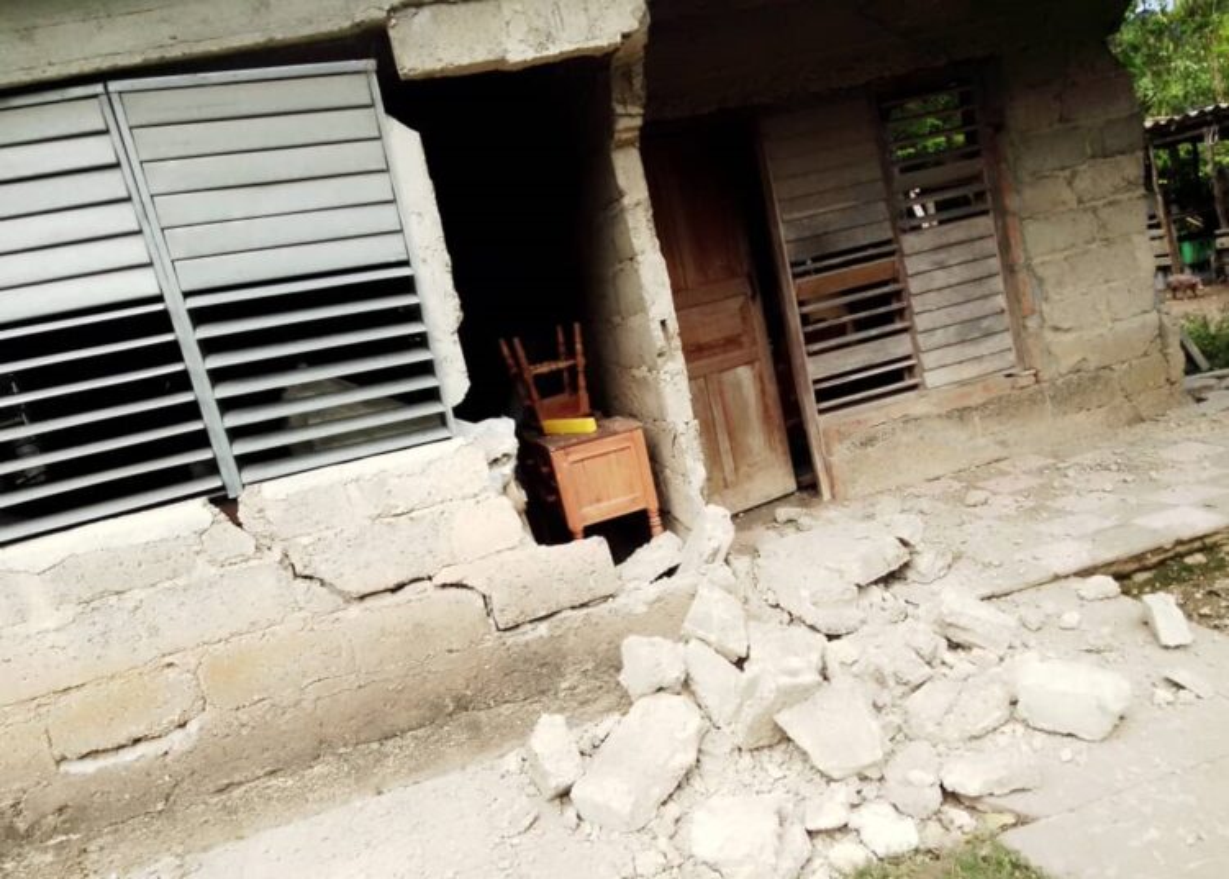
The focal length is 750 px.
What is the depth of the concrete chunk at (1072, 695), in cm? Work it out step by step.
Endpoints: (1013, 679), (1131, 705)
Actual size ≈ 41.4 cm
Apparent size = √((1131 − 1013)² + (705 − 679)²) = 121 px
Distance = focal length × actual size ÷ apparent size = 750 × 41.4 ÷ 121 = 256.6 cm
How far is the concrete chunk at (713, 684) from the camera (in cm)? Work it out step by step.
Endpoints: (685, 644), (737, 713)
Actual size ≈ 32.5 cm
Apparent size = √((737 − 685)² + (713 − 644)²) = 86 px
Distance = focal length × actual size ÷ apparent size = 750 × 32.5 ÷ 86 = 283.4 cm
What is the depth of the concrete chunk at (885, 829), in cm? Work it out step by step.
Endpoints: (850, 826), (918, 827)
Actual size ≈ 21.1 cm
Apparent size = √((918 − 850)² + (827 − 826)²) = 68 px
Distance = focal length × actual size ÷ apparent size = 750 × 21.1 ÷ 68 = 232.7 cm
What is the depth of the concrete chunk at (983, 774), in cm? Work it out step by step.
Endpoints: (939, 777), (1037, 771)
Actual size ≈ 31.5 cm
Apparent size = √((1037 − 939)² + (777 − 771)²) = 98 px
Distance = focal length × actual size ÷ apparent size = 750 × 31.5 ÷ 98 = 241.1 cm
